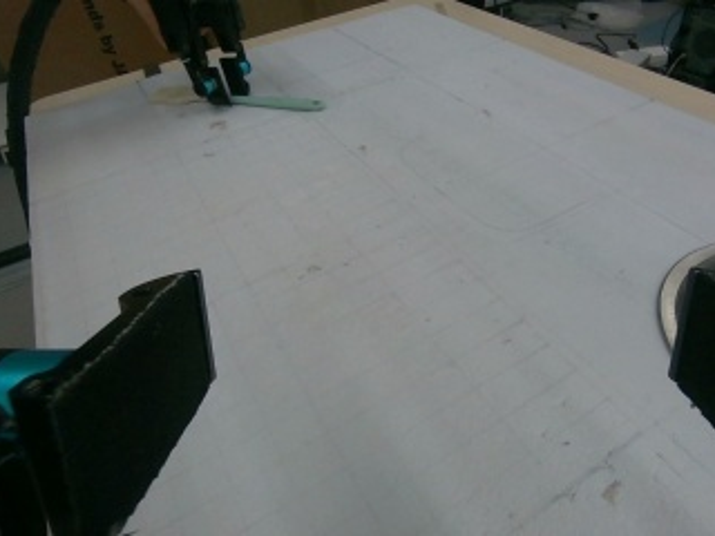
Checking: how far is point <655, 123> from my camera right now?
Close to 0.382 m.
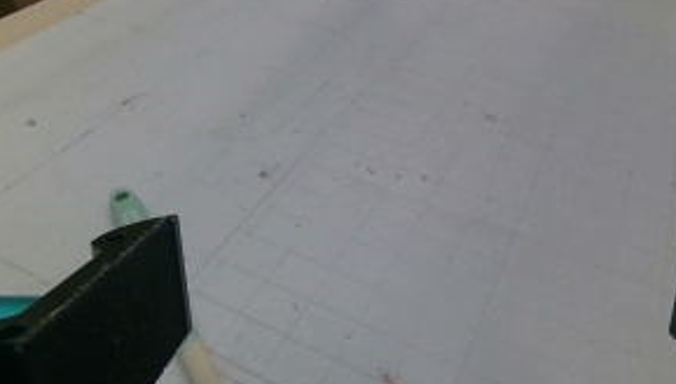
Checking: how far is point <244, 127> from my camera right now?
Close to 0.318 m.
